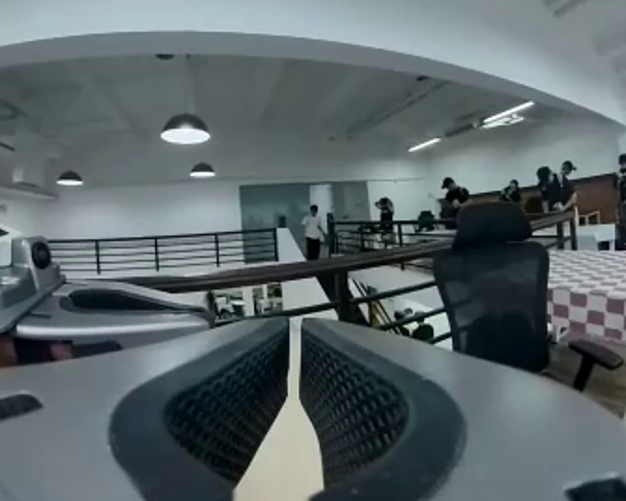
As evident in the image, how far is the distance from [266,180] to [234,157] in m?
0.847

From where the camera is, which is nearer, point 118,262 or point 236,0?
point 236,0

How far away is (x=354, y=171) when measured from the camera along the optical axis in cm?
605.4

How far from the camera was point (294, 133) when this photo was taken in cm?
592.5

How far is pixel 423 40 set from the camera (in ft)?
4.757

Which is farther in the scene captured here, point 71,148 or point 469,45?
point 71,148

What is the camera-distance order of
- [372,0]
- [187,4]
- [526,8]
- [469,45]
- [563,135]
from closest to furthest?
[187,4] → [372,0] → [469,45] → [526,8] → [563,135]

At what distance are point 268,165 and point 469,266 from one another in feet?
17.692

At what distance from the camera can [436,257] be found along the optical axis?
116.2 centimetres

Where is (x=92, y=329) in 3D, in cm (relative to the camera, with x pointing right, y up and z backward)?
(-11.1, -4.6, -12.4)

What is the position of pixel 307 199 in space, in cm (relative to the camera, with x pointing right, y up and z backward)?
(-12.4, 114.4, -625.3)

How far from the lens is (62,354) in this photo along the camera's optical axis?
114mm

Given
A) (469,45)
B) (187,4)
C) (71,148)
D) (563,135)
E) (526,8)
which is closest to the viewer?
(187,4)

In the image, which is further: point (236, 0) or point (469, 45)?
point (469, 45)

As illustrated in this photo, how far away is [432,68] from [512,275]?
4.731ft

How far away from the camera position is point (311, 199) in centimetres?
625.6

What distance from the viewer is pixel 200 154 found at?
5.515 metres

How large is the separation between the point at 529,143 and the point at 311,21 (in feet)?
18.128

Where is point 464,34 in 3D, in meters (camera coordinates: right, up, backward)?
(1.177, 1.556, -1.579)

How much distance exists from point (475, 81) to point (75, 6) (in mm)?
2719

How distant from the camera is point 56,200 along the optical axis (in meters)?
4.820

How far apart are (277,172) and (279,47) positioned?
4772 millimetres

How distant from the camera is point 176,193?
5.612m
